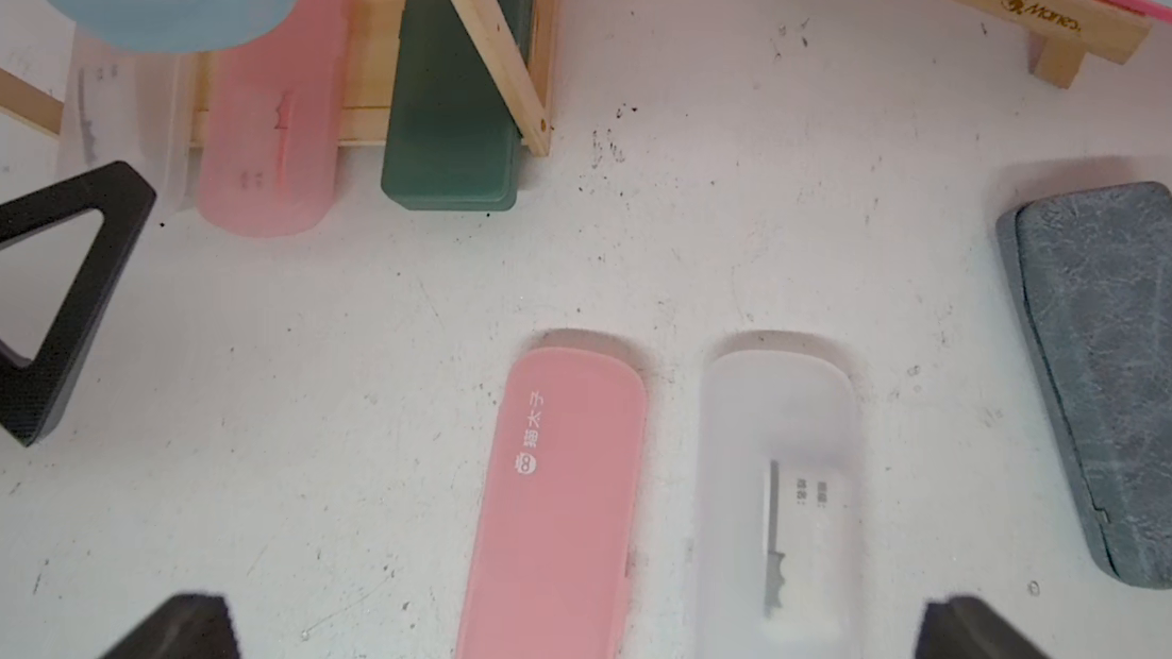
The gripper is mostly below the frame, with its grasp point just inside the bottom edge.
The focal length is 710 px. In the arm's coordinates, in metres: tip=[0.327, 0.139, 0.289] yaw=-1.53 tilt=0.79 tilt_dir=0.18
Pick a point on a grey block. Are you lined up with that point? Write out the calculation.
Grey block: pixel (1141, 382)
Spot straight below the gripper: (664, 530)
Error right in the picture ≈ 0.212 m
Error up in the picture ≈ 0.062 m
Picture right, in the arm's axes = (cos(yaw), sin(yaw)) = (cos(-1.53), sin(-1.53)) = (0.041, -0.999)
Picture up, in the arm's axes = (-sin(yaw), cos(yaw)) = (0.999, 0.041)
Move = error right × picture right + error up × picture up = 0.212 × (0.041, -0.999) + 0.062 × (0.999, 0.041) = (0.071, -0.209) m
Goal = tip + move = (0.327, 0.139) + (0.071, -0.209) = (0.398, -0.070) m
Length of the move = √(0.071² + (-0.209)²) = 0.221 m
Lined up (within 0.02 m)? 0.221 ≥ 0.02, so no
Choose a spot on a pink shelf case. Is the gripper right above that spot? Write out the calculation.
Pink shelf case: pixel (275, 123)
Spot straight below the gripper: (664, 530)
Error right in the picture ≈ -0.213 m
Error up in the picture ≈ 0.199 m
Picture right, in the arm's axes = (cos(yaw), sin(yaw)) = (cos(-1.53), sin(-1.53)) = (0.041, -0.999)
Picture up, in the arm's axes = (-sin(yaw), cos(yaw)) = (0.999, 0.041)
Move = error right × picture right + error up × picture up = -0.213 × (0.041, -0.999) + 0.199 × (0.999, 0.041) = (0.190, 0.221) m
Goal = tip + move = (0.327, 0.139) + (0.190, 0.221) = (0.517, 0.360) m
Length of the move = √(0.190² + 0.221²) = 0.291 m
Lined up (within 0.02 m)? 0.291 ≥ 0.02, so no
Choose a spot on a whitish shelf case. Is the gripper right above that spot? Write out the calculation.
Whitish shelf case: pixel (128, 113)
Spot straight below the gripper: (664, 530)
Error right in the picture ≈ -0.313 m
Error up in the picture ≈ 0.213 m
Picture right, in the arm's axes = (cos(yaw), sin(yaw)) = (cos(-1.53), sin(-1.53)) = (0.041, -0.999)
Picture up, in the arm's axes = (-sin(yaw), cos(yaw)) = (0.999, 0.041)
Move = error right × picture right + error up × picture up = -0.313 × (0.041, -0.999) + 0.213 × (0.999, 0.041) = (0.200, 0.321) m
Goal = tip + move = (0.327, 0.139) + (0.200, 0.321) = (0.527, 0.460) m
Length of the move = √(0.200² + 0.321²) = 0.378 m
Lined up (within 0.02 m)? 0.378 ≥ 0.02, so no
